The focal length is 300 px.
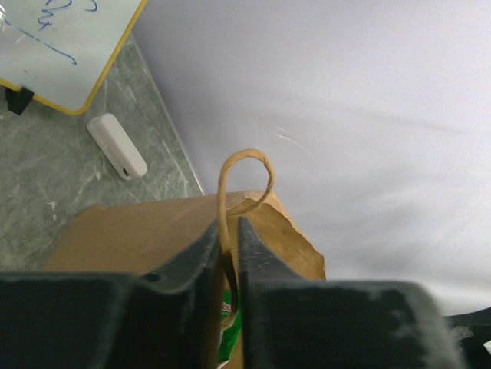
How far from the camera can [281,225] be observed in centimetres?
32.4

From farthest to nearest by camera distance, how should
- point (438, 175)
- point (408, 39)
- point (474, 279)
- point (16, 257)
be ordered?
point (474, 279) → point (438, 175) → point (408, 39) → point (16, 257)

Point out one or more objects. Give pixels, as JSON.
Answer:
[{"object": "paper bag", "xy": [138, 231]}]

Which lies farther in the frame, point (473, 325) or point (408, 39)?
point (408, 39)

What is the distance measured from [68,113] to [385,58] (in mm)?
450

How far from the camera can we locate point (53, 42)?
0.342m

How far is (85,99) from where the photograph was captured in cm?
39.4

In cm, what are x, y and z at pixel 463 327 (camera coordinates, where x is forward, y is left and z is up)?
(28.6, -21.1, -13.6)

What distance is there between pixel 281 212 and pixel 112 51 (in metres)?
0.306

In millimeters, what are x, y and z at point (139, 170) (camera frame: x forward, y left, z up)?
(458, 161, 24)

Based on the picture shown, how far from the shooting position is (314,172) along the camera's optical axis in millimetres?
582

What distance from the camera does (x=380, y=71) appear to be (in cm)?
45.1

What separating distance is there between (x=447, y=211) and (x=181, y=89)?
1.785ft

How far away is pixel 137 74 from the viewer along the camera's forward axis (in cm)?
53.0

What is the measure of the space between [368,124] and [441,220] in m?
0.230

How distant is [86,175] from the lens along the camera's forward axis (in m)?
0.423

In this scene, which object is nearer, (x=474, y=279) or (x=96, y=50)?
(x=96, y=50)

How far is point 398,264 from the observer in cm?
63.1
